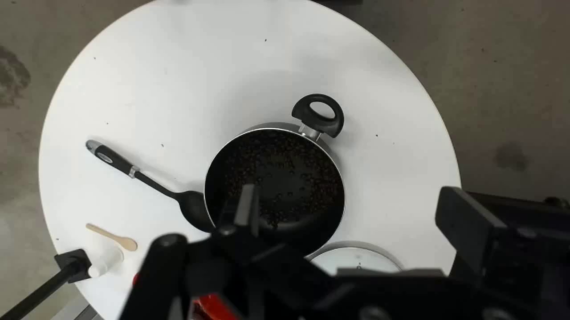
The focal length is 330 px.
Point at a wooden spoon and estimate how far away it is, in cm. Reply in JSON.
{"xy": [125, 241], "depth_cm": 75.4}
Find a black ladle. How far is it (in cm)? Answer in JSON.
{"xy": [189, 198], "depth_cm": 68.4}
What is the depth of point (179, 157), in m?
0.677
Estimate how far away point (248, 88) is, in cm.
61.9
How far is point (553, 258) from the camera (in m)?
0.112
